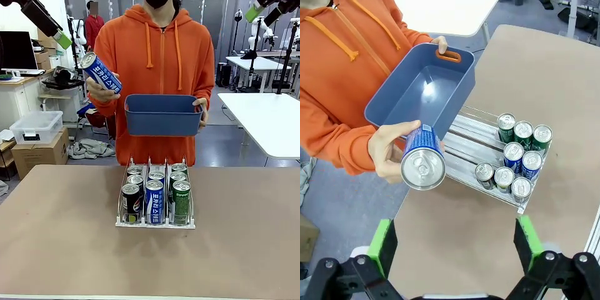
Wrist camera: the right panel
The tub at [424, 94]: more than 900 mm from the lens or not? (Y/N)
N
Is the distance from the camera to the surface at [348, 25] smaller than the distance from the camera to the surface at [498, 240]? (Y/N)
Y
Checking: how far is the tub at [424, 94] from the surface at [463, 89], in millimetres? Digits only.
143
